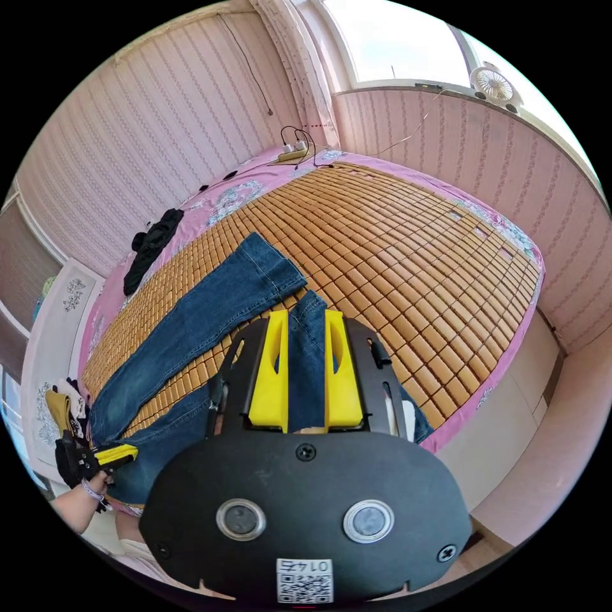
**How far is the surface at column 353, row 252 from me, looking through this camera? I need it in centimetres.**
Roughly 34.6 cm from the viewpoint.

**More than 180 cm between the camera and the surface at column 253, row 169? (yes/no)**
No

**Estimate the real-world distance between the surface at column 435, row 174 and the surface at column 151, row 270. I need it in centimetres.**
~173.4 cm

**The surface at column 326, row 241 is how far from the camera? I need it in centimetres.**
Roughly 38.2 cm.

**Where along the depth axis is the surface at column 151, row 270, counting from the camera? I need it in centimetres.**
Roughly 65.5 cm.

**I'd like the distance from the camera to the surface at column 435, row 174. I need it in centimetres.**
Roughly 76.8 cm from the viewpoint.

